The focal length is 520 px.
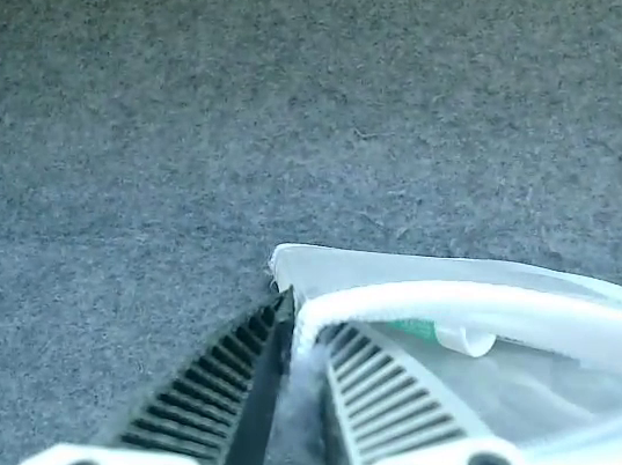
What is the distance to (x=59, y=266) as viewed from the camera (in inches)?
12.68

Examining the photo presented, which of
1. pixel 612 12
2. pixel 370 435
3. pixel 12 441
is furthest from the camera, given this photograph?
pixel 612 12

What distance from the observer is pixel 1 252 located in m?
0.325

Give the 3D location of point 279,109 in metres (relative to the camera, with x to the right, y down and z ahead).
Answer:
(-0.020, -0.081, 0.342)

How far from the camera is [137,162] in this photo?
1.105 feet

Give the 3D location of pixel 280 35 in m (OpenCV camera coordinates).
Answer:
(-0.020, -0.134, 0.356)

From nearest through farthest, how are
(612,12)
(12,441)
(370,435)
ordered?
(370,435), (12,441), (612,12)

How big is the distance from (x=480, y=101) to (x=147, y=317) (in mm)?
248

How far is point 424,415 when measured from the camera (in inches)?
3.45

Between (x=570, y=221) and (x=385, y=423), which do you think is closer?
(x=385, y=423)

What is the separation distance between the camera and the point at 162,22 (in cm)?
36.2

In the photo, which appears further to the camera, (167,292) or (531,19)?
(531,19)

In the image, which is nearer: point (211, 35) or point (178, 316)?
point (178, 316)

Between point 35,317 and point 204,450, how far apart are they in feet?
0.897

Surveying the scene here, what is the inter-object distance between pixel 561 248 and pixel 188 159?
23.6 cm

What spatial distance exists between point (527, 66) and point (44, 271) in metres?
0.333

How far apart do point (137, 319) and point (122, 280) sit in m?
0.026

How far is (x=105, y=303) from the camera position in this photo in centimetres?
31.5

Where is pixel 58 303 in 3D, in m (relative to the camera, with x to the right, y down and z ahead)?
(-0.152, 0.043, 0.316)

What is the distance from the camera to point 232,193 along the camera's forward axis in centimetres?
32.9

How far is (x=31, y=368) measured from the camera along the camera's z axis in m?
0.307

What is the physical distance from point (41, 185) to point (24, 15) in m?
0.130

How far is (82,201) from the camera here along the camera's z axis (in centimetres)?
33.2
